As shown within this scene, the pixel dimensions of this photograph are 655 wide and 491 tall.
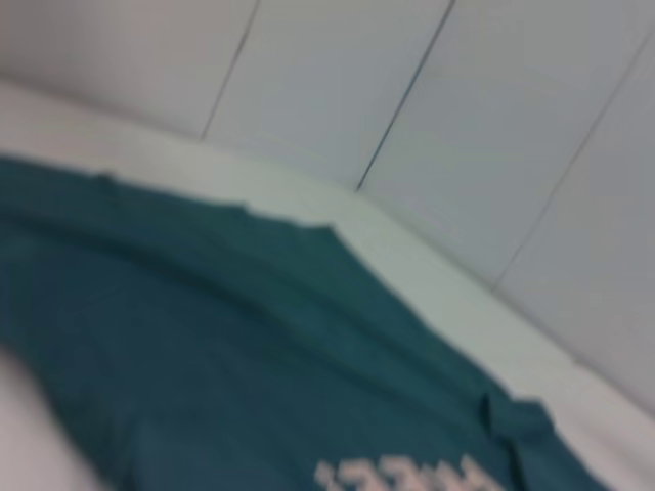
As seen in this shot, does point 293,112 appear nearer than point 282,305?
No

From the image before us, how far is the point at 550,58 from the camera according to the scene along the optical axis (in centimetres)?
101.6

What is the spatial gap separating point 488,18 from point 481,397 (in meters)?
0.738

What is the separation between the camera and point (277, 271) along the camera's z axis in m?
0.707

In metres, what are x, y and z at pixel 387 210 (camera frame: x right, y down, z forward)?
(0.130, -0.077, 1.224)

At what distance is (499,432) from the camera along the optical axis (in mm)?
587

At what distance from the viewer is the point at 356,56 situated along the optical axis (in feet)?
3.670

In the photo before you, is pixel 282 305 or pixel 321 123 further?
pixel 321 123

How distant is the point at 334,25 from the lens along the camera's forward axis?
106.1 centimetres

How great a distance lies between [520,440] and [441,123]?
69.8 cm

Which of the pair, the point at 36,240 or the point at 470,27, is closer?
the point at 36,240

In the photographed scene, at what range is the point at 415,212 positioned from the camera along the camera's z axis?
1.177 meters

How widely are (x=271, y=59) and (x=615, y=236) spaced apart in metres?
0.601

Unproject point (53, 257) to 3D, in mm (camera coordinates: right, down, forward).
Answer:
(-215, 6, 506)

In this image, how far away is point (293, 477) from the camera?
0.396 m

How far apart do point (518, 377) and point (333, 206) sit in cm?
51.6

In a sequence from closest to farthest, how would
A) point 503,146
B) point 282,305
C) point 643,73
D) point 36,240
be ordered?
point 36,240 < point 282,305 < point 643,73 < point 503,146

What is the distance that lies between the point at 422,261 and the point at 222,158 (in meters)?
0.395

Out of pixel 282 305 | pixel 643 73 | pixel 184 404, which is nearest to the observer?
pixel 184 404

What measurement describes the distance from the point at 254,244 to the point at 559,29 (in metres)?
0.637

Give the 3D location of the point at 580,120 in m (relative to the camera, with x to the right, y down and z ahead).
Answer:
(0.400, -0.199, 0.970)

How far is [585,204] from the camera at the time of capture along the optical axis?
0.949 m

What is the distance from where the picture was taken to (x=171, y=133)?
3.323 feet
